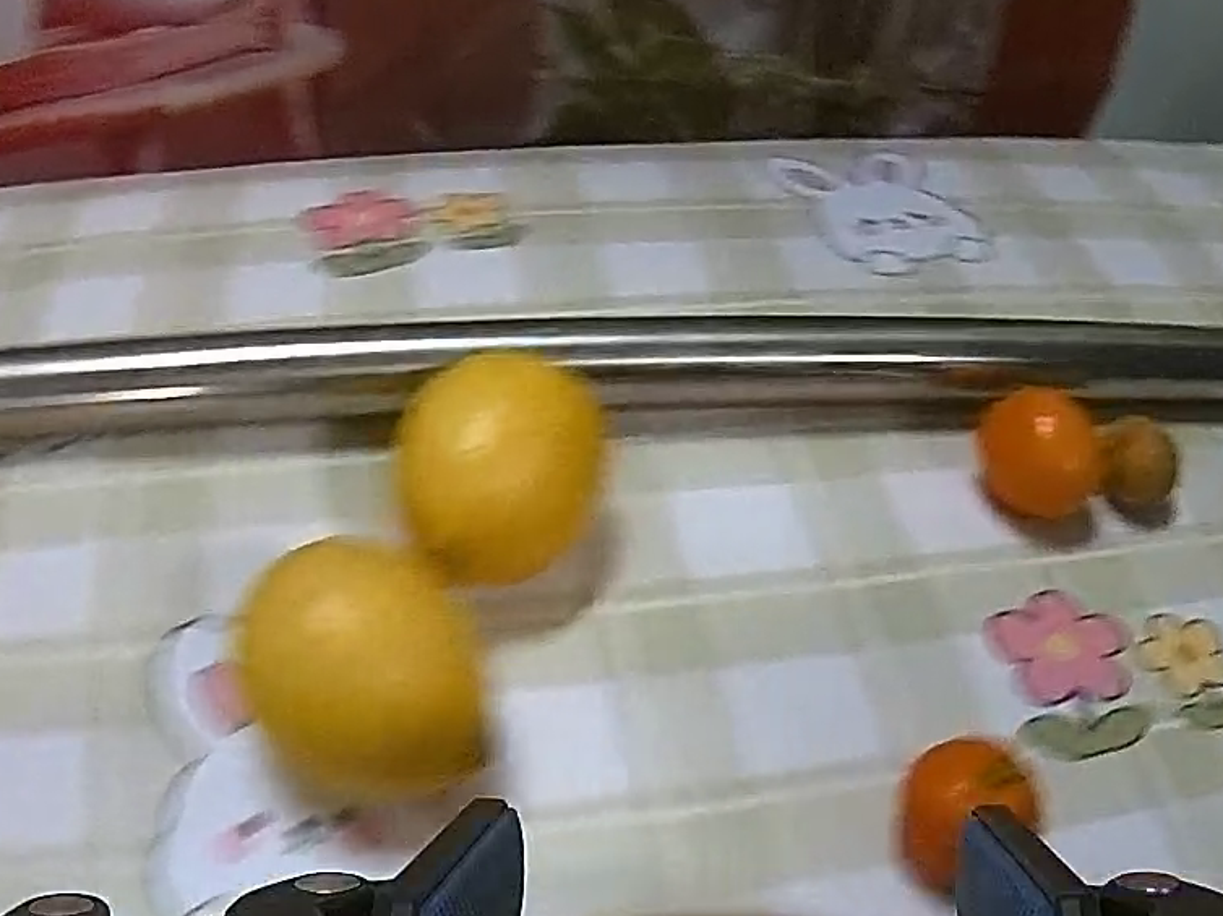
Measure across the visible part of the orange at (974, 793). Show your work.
Real span ≈ 3.4 cm
Edges: (901, 847), (1017, 762)
Span in the image = √((1017 − 901)² + (847 − 762)²) = 144 px
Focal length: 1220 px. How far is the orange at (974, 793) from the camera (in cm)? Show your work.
Depth = focal length × real span / span in the image = 1220 × 3.4 / 144 = 28.8 cm
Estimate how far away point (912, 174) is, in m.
0.499
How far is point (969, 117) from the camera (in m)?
0.749
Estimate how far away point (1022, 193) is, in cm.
50.3
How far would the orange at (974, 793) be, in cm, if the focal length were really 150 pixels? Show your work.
Depth = focal length × real span / span in the image = 150 × 3.4 / 144 = 3.5 cm
